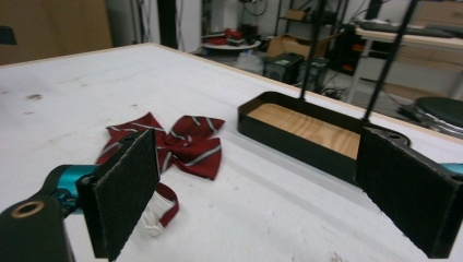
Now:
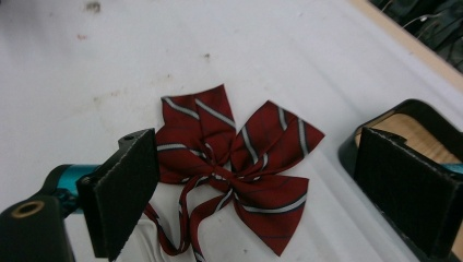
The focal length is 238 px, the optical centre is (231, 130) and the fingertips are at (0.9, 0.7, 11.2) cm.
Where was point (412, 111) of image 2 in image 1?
[271, 99]
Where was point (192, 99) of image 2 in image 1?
[130, 123]
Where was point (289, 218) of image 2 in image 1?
[213, 158]
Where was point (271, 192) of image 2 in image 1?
[196, 147]
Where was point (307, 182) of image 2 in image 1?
[219, 139]
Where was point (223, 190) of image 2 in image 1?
[165, 157]
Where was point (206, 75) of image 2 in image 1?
[137, 114]
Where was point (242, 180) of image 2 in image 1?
[176, 146]
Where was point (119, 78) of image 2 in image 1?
[68, 127]
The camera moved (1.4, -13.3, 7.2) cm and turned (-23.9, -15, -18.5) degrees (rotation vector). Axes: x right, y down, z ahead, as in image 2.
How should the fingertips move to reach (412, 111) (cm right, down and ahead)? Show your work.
Match in image 1: (271, 99)
Lens distortion: small
Without the rotation = (271, 99) rotated by (23.9, 15, 18.5) degrees = (380, 9)
Shift in y = 9 - 111 = -102 px
Pixels from centre = 9 - 130 = -121 px
Depth = (focal length * move down - pixels from centre * move ahead) / shift = (238 * (-13.3) - (-121) * 7.2) / (-102) = (-3165.4 - (-871.2)) / (-102) = -2294.2 / (-102) = 22.5 cm
Right of the camera ≈ 17.3 cm
Down from the camera ≈ -1.8 cm
Offset = (right, down, depth) - fingertips = (17.3, -1.8, 22.5) - (0.9, 0.7, 11.2) = (16.4, -2.5, 11.3) cm
Would closing now pinch that exact spot? no
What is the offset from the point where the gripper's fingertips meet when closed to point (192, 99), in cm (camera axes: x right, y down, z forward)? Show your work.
Match in image 1: (130, 123)
Lens distortion: small
Without the rotation = (130, 123) rotated by (23.9, 15, 18.5) degrees = (214, -3)
Shift in y = -3 - 99 = -102 px
Pixels from centre = -3 - 130 = -133 px
Depth = (focal length * move down - pixels from centre * move ahead) / shift = (238 * (-13.3) - (-133) * 7.2) / (-102) = (-3165.4 - (-957.6)) / (-102) = -2207.8 / (-102) = 21.6 cm
Right of the camera = (x - centre x) * depth / focal length = (192 - 231) * 21.6 / 238 = -3.5 cm
Down from the camera = (y - centre y) * depth / focal length = (99 - 130) * 21.6 / 238 = -2.8 cm
Offset = (right, down, depth) - fingertips = (-3.5, -2.8, 21.6) - (0.9, 0.7, 11.2) = (-4.4, -3.5, 10.4) cm
Would closing now pinch that exact spot? no
